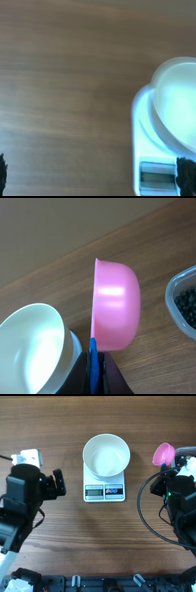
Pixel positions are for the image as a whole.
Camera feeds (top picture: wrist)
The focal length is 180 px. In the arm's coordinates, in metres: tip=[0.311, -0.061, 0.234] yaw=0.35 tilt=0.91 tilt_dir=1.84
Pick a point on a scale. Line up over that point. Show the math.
Scale: pixel (151, 169)
Going straight down, the gripper lands at: (79, 182)
Gap right in the picture: about 0.123 m
Gap up in the picture: about 0.023 m
Picture right, in the arm's axes = (cos(yaw), sin(yaw)) = (cos(0.35), sin(0.35)) = (0.939, 0.343)
Picture up, in the arm's axes = (-sin(yaw), cos(yaw)) = (-0.343, 0.939)
Move = gap right * picture right + gap up * picture up = 0.123 * (0.939, 0.343) + 0.023 * (-0.343, 0.939) = (0.108, 0.064) m
New position = tip + move = (0.311, -0.061) + (0.108, 0.064) = (0.419, 0.003) m
Length of the move = sqrt(0.108^2 + 0.064^2) = 0.126 m
Already lined up (within 0.02 m)? 0.126 >= 0.02, so no
